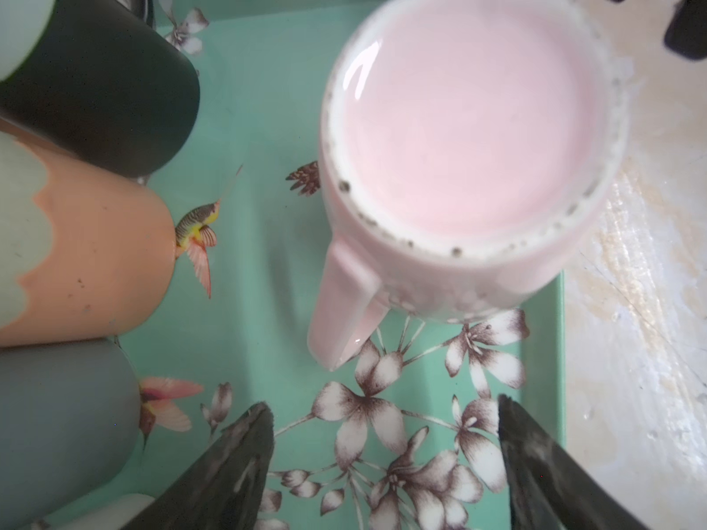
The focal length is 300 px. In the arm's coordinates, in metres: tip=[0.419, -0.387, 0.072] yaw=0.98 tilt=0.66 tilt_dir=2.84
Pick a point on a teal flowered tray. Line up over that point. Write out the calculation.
Teal flowered tray: at (387, 453)
Where the gripper would land: (405, 381)
Gap right in the image: about -0.010 m
Gap up in the image: about -0.032 m
Image right, in the arm's axes = (cos(yaw), sin(yaw)) = (cos(0.98), sin(0.98)) = (0.557, 0.830)
Image up, in the arm's axes = (-sin(yaw), cos(yaw)) = (-0.830, 0.557)
Move = gap right * image right + gap up * image up = -0.010 * (0.557, 0.830) + (-0.032) * (-0.830, 0.557) = (0.021, -0.026) m
Target = tip + move = (0.419, -0.387) + (0.021, -0.026) = (0.440, -0.413) m
Length of the move = sqrt(0.021^2 + (-0.026)^2) = 0.033 m
Lined up to begin with (within 0.02 m)? 0.033 >= 0.02, so no
